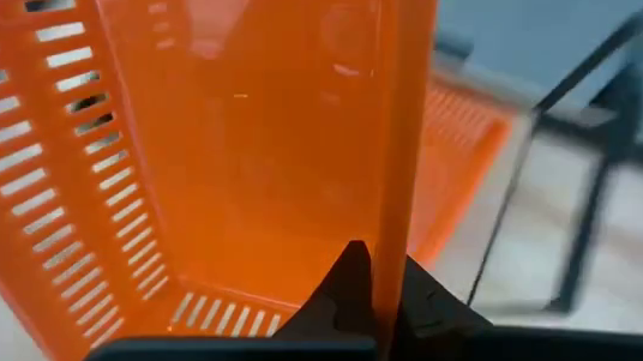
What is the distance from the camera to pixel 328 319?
6.1cm

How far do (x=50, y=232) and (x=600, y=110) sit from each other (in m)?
0.472

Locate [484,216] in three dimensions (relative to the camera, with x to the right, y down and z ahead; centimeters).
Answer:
(15.7, 3.5, 36.9)

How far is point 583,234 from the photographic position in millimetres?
349

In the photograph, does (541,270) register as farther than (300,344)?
Yes

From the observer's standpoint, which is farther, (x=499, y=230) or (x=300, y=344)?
(x=499, y=230)

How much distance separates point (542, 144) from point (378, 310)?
1.268 ft

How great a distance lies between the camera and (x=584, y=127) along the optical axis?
38.8 centimetres

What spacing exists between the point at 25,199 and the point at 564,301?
1.275ft

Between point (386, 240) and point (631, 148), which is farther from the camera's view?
point (631, 148)

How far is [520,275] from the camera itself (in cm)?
34.4

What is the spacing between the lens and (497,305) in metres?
0.338

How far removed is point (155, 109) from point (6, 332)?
38.3 cm

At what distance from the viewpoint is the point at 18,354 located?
38.8 centimetres

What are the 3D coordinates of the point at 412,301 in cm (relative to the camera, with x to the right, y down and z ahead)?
(1.6, 2.2, 6.9)

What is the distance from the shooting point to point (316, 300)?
6.8 centimetres

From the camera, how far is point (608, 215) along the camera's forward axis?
1.153 ft
